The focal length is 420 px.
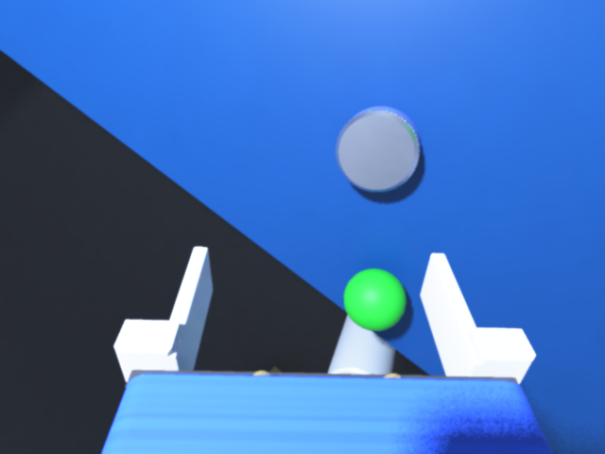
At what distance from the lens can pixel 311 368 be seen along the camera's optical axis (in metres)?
1.81

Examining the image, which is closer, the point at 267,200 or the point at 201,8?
the point at 201,8

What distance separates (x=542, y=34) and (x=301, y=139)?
0.25m

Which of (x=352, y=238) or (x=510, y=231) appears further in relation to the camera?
(x=352, y=238)

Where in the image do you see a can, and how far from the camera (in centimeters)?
(378, 148), 42.7 centimeters

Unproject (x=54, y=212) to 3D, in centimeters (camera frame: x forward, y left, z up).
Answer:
(188.3, 110.3, 6.5)

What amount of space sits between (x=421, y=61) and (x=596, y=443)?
1.689 ft

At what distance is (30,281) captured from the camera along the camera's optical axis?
2.13 m

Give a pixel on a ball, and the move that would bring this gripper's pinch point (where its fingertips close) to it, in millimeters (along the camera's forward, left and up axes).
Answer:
(374,300), offset (304, -73, -63)

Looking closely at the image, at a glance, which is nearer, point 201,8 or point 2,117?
point 201,8

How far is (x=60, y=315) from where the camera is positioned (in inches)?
85.33

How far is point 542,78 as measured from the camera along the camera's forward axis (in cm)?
39.2

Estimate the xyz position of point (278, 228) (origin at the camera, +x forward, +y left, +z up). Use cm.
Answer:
(54.0, 3.1, -0.2)

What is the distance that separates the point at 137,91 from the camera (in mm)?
520

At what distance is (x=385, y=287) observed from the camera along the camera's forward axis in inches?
18.45

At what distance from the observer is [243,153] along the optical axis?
1.681 ft

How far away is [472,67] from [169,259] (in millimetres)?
1596

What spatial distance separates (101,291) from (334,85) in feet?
6.22

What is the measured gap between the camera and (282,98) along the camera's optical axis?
47.1 centimetres
